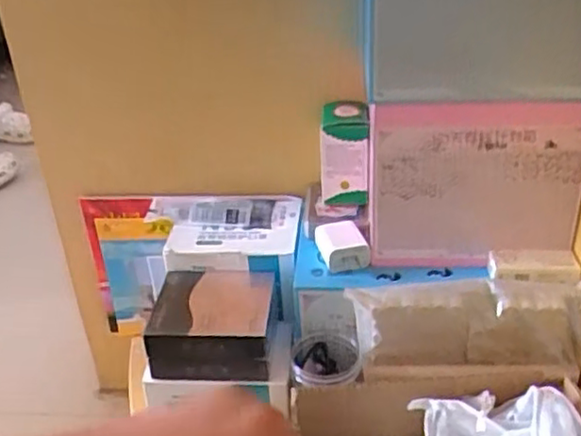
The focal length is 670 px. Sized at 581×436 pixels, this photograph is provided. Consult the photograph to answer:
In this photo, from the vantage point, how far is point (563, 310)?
0.589m

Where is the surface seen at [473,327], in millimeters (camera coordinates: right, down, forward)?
(172, 103, 621)

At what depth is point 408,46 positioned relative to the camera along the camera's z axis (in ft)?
1.772

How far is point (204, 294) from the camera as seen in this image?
0.706 m

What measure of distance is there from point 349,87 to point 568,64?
0.790 feet

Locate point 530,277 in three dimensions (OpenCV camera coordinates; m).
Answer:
(0.224, 0.056, 0.619)

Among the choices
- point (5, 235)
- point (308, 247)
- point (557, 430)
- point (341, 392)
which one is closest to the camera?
point (557, 430)

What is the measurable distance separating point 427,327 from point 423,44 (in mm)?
257

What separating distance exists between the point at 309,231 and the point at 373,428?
0.687 feet

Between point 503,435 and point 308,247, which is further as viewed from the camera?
point 308,247

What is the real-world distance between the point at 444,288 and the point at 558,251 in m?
0.119

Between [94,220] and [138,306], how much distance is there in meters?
0.130

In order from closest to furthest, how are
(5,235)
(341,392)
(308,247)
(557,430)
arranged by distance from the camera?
(557,430)
(341,392)
(308,247)
(5,235)

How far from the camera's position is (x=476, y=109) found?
57.3 cm

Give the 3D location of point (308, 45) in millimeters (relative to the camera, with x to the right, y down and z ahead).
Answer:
(18, -165, 638)

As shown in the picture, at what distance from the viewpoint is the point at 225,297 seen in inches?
27.00

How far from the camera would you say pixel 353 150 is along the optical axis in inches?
27.15

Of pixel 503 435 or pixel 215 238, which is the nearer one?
pixel 503 435

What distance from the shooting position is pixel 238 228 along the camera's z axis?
0.744 metres

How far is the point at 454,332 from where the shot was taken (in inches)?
24.57

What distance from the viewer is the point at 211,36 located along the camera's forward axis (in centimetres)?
55.2

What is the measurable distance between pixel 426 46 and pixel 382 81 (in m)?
0.045

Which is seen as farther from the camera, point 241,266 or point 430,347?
point 241,266
